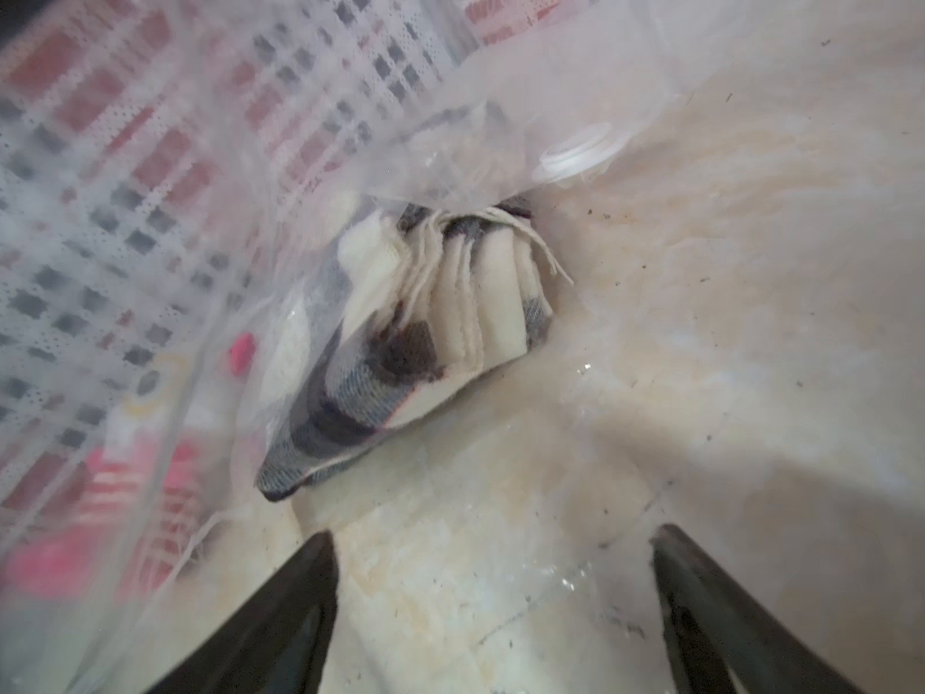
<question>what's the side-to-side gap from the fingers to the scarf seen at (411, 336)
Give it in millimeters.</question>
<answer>36 mm left or so.</answer>
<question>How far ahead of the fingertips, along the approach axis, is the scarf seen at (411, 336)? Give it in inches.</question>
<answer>Approx. 3.7 in.</answer>
